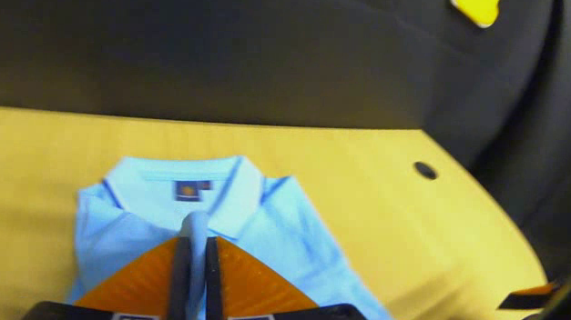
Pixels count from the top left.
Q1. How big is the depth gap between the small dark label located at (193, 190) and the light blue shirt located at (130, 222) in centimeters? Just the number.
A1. 6.1

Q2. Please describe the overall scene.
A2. A light blue collared shirt lies on a light wooden tabletop that has a dark round spot towards the right. A gripper with orange and black parts reaches in from the bottom edge of the view. Dark surfaces fill the background, and a small yellow object is visible at the upper right.

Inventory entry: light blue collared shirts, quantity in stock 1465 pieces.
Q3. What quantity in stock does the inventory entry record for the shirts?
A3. The inventory entry records 1465 pieces in stock.

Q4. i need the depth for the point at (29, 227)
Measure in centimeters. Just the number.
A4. 17.7

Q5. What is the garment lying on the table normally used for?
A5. It is normally worn as clothing on the upper body.

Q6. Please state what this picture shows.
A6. The picture shows a light blue collared shirt lying on a yellowish wooden table, with orange and black gripper fingers in front of it.

